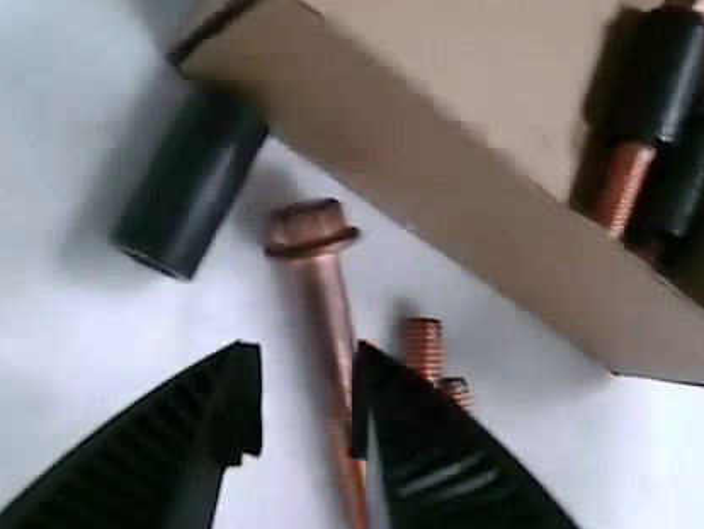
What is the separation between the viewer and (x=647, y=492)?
0.746ft

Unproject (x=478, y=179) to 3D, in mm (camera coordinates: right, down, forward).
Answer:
(23, -15, 141)

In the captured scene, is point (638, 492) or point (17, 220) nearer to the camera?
point (17, 220)

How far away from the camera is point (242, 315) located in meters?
0.159

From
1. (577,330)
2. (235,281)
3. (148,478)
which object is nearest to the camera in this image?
(148,478)

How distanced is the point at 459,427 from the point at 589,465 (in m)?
0.122

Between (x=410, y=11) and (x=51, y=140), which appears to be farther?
(x=410, y=11)

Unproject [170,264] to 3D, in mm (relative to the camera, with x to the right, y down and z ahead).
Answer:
(-32, 0, 135)

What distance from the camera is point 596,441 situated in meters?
0.216

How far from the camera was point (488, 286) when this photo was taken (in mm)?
194

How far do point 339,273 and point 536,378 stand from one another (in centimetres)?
7.1

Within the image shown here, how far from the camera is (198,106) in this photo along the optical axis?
0.141 metres

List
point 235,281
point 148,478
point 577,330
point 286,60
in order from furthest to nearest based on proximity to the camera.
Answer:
1. point 577,330
2. point 235,281
3. point 286,60
4. point 148,478

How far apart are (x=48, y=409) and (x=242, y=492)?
0.045 meters

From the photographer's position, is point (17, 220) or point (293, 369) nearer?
point (17, 220)

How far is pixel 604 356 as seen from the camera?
20.9 centimetres

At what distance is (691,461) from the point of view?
0.778 feet

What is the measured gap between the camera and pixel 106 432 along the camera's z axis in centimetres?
10.4

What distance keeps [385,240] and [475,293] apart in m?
0.029

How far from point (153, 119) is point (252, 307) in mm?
43

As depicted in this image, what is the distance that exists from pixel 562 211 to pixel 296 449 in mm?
74

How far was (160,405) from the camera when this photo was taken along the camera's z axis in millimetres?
111

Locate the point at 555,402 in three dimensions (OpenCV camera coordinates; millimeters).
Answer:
(52, 36, 208)
